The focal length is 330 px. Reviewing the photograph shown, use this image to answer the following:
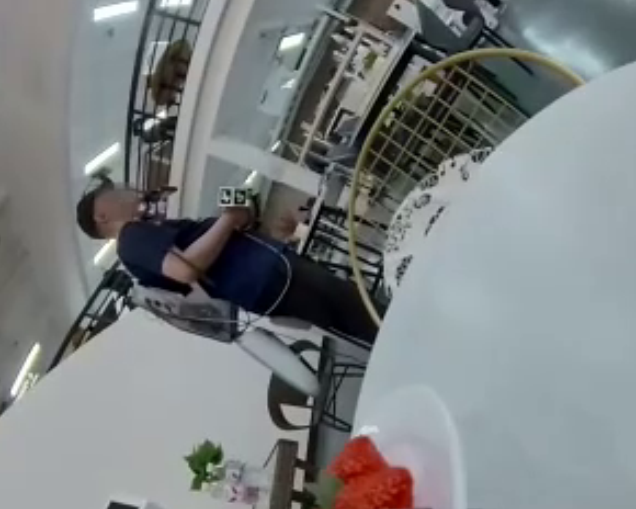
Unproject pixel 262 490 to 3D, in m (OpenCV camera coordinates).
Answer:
(-0.247, 0.765, 0.991)

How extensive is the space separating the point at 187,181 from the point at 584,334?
217.72 inches

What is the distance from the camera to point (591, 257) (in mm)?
137

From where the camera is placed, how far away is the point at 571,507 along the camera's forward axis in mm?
83

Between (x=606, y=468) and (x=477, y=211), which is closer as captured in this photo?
(x=606, y=468)

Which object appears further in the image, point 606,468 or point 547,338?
point 547,338

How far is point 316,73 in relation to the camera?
433.4 centimetres

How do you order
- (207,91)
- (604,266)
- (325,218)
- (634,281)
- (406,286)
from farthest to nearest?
(207,91)
(325,218)
(406,286)
(604,266)
(634,281)

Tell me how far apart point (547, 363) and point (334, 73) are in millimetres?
4735

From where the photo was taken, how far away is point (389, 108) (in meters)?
0.644

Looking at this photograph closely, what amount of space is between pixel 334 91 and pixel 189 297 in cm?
375.7

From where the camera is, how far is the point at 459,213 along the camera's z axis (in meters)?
0.311

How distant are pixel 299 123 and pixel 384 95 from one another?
3.288 metres

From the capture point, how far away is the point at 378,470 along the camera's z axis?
0.123 m

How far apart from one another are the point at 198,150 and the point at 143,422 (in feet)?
11.548

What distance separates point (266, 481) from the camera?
1.025 m

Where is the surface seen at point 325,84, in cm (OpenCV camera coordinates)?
(-0.5, -214.6, 436.3)

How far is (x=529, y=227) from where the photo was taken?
0.200 meters

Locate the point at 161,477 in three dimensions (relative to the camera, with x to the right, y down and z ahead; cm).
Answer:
(-131.8, 153.6, 223.3)

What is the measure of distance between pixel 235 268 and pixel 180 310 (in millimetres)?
273

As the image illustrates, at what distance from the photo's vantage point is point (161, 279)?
125.5 centimetres

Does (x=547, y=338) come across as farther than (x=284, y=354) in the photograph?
No

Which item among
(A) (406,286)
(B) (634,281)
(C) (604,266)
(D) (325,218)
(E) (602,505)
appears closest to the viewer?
(E) (602,505)
